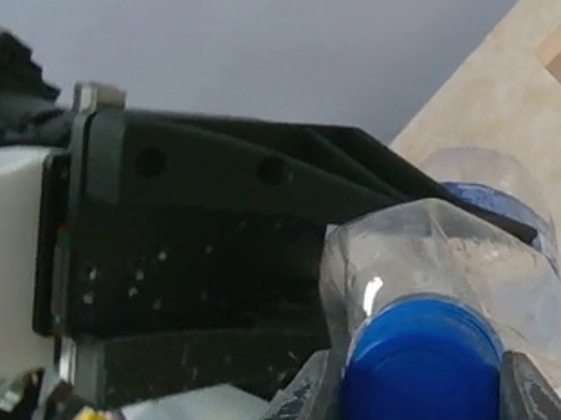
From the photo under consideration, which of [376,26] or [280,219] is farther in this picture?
[376,26]

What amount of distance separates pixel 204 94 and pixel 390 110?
18.1 cm

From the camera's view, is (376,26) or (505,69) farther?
(376,26)

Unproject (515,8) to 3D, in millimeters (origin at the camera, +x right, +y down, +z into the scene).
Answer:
(212, -183, 690)

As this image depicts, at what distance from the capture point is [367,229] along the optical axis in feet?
0.647

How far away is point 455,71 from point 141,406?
488 millimetres

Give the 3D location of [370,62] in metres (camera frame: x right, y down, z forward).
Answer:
(0.090, -0.144, 0.769)

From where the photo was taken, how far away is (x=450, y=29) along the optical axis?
76.1cm

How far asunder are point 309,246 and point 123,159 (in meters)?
0.074

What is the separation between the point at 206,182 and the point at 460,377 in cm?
10.3

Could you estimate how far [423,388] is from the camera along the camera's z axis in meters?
0.125

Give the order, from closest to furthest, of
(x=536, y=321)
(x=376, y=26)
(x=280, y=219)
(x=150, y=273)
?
(x=536, y=321), (x=150, y=273), (x=280, y=219), (x=376, y=26)

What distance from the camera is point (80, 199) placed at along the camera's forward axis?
0.204 m

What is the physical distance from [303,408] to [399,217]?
0.095m

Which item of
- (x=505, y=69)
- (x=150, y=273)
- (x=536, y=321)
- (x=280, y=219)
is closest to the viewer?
(x=536, y=321)

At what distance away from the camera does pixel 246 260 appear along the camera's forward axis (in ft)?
0.793

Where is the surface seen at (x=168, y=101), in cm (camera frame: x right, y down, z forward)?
(-9.8, -9.9, 76.7)

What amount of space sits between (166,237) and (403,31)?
22.96 inches

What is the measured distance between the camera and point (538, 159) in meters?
0.543

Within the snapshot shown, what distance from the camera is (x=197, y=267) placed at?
23.2 cm

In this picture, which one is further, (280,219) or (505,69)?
(505,69)

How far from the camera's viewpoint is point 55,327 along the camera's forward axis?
0.710 feet

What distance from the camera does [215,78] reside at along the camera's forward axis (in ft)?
2.494
